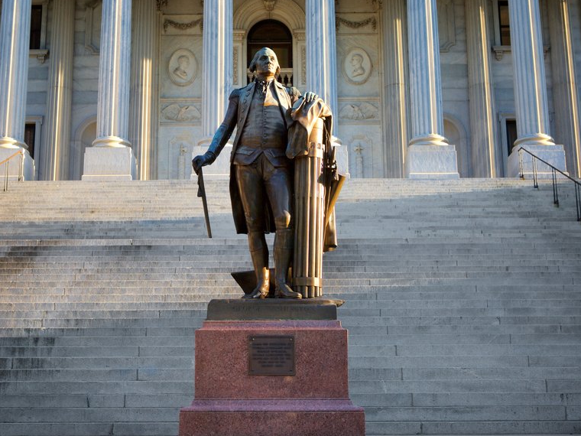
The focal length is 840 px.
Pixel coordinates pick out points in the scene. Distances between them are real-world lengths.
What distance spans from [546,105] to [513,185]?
197 inches

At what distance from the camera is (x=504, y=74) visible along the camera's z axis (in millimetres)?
30962

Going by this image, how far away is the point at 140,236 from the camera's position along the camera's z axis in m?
17.3

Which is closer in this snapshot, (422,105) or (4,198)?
(4,198)

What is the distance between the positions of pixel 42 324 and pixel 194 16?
71.3ft

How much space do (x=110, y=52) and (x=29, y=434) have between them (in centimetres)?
1720

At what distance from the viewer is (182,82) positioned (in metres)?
31.0

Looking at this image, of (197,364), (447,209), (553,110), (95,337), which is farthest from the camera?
(553,110)

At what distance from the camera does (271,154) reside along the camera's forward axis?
7.68 metres

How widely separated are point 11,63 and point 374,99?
42.7 feet

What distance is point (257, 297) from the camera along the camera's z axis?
296 inches

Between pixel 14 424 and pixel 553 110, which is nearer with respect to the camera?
pixel 14 424

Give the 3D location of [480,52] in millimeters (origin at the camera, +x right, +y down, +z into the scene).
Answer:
(6823, -5948, 30482)

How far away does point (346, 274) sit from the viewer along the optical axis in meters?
13.5

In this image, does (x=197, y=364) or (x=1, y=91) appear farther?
(x=1, y=91)

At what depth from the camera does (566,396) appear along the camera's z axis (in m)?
9.88

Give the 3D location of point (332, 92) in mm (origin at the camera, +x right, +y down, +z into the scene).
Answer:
(1229, -3648, 24491)

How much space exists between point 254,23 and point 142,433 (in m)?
24.7

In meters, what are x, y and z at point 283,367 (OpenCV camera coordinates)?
(-0.06, 1.23, 6.93)

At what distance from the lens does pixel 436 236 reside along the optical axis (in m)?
15.9

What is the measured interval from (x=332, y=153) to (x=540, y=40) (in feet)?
64.1

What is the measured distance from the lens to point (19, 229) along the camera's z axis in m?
17.7

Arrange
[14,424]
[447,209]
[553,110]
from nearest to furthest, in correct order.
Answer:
[14,424]
[447,209]
[553,110]
